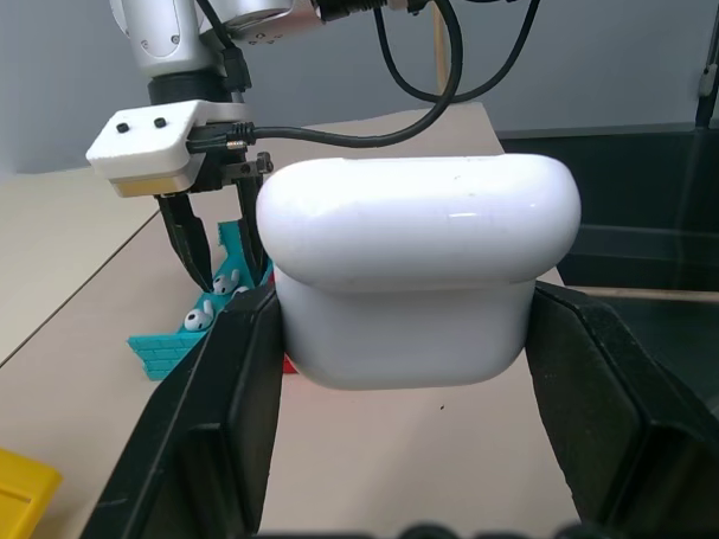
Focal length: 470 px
- Are the camera and the spot at pixel x=242, y=162 separated by more than 10 cm? Answer in JSON.
- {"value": true}
- The spot at pixel x=428, y=329 — depth, in cm? Answer in JSON.
- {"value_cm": 8.6}
- What depth would a depth sensor at the camera report for the spot at pixel x=226, y=463, in cm? Answer in JSON.
- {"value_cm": 6.2}
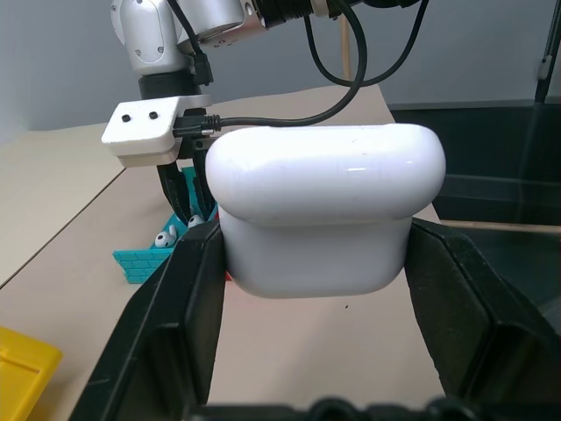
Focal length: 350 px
- Are the camera and the spot at pixel x=104, y=216 separated by more than 30 cm? Answer in JSON.
- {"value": true}
- The spot at pixel x=372, y=194 — depth, in cm? Answer in JSON.
- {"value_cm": 7.1}
- What depth would a depth sensor at the camera report for the spot at pixel x=198, y=161, in cm? Answer in JSON.
- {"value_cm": 27.1}
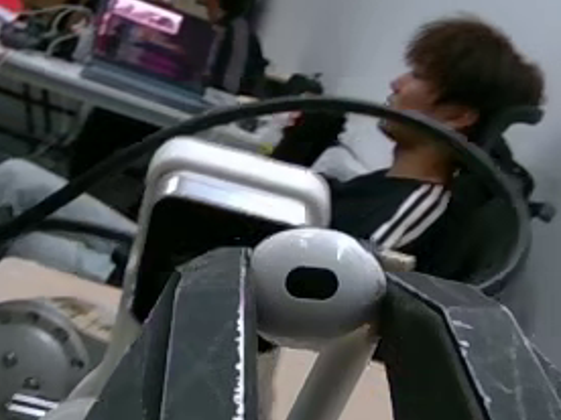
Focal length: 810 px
- Are the camera and the spot at pixel x=505, y=43 separated by more than 200 cm? Answer in JSON.
- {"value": false}
- The spot at pixel x=450, y=331 — depth, in cm? Answer in JSON.
- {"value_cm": 7.7}
- What depth would a depth sensor at the camera report for the spot at pixel x=228, y=274, in cm? Answer in JSON.
- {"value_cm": 8.7}
